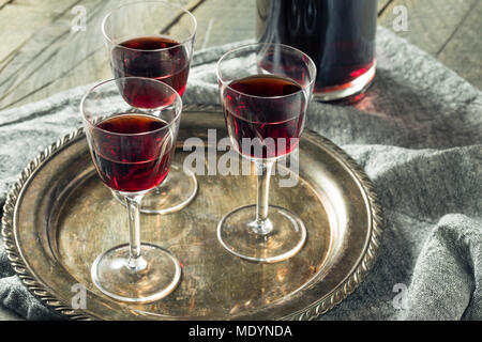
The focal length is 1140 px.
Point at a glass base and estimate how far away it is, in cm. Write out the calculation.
Position in the image: (138, 279)
Opposite edges: (91, 274), (180, 274)
Apparent span = 180 - 91 = 89 px
Actual span ≈ 6.1 cm
Distance = focal length * actual span / apparent span = 1140 * 6.1 / 89 = 78.1 cm
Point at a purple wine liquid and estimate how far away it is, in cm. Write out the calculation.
Position in the image: (133, 152)
Opposite edges: (94, 146), (170, 157)
Apparent span = sqrt((170 - 94)^2 + (157 - 146)^2) = 77 px
Actual span ≈ 4.8 cm
Distance = focal length * actual span / apparent span = 1140 * 4.8 / 77 = 71.1 cm
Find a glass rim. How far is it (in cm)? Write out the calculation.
Position in the image: (133, 134)
Opposite edges: (79, 105), (181, 107)
Apparent span = sqrt((181 - 79)^2 + (107 - 105)^2) = 102 px
Actual span ≈ 6.7 cm
Distance = focal length * actual span / apparent span = 1140 * 6.7 / 102 = 74.9 cm
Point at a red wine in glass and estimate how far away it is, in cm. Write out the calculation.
Position in the image: (265, 114)
Opposite edges: (255, 75), (273, 157)
Apparent span = sqrt((273 - 255)^2 + (157 - 75)^2) = 84 px
Actual span ≈ 5.5 cm
Distance = focal length * actual span / apparent span = 1140 * 5.5 / 84 = 74.6 cm
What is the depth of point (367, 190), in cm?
82.7
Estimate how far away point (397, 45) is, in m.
1.024
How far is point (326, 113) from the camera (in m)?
0.939
